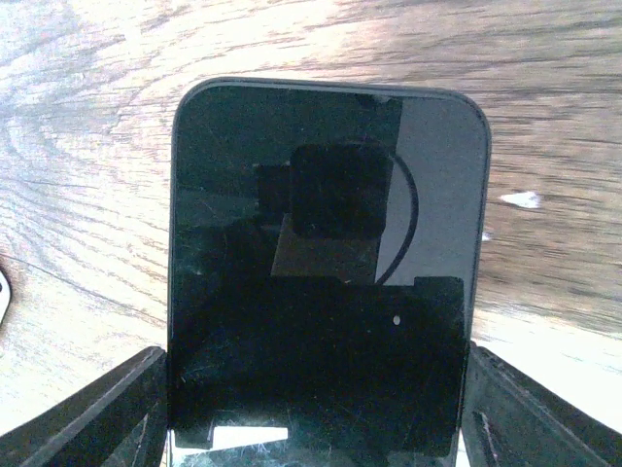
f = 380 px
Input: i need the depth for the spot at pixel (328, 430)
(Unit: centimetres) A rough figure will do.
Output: From the viewpoint of this photo, the spot at pixel (328, 430) is 9 centimetres away.
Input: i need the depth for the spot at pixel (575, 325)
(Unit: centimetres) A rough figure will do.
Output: From the viewpoint of this photo, the spot at pixel (575, 325) is 12 centimetres away.
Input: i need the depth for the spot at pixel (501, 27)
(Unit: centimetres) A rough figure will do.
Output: From the viewpoint of this photo, the spot at pixel (501, 27) is 12 centimetres away.
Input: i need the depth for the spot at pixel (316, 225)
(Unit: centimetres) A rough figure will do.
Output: From the viewpoint of this photo, the spot at pixel (316, 225) is 9 centimetres away.
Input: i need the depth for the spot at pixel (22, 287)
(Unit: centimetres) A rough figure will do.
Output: From the viewpoint of this photo, the spot at pixel (22, 287) is 27 centimetres away.
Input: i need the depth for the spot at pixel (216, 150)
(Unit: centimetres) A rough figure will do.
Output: From the viewpoint of this photo, the spot at pixel (216, 150) is 8 centimetres away.
